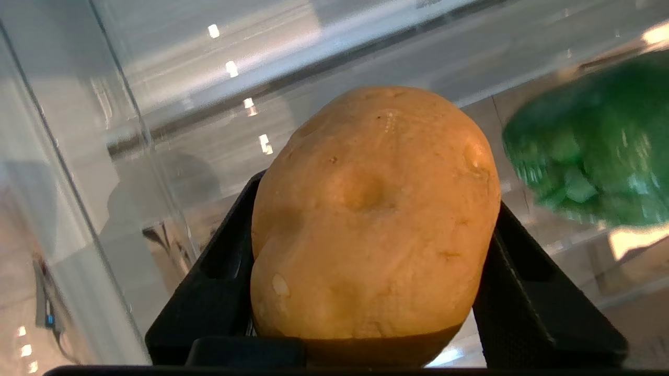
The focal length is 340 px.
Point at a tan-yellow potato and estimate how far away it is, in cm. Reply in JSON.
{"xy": [373, 220], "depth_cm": 7.3}
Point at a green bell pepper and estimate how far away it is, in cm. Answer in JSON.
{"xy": [595, 145], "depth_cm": 12.9}
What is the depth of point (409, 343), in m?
0.072
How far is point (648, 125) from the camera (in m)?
0.121
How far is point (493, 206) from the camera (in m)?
0.085
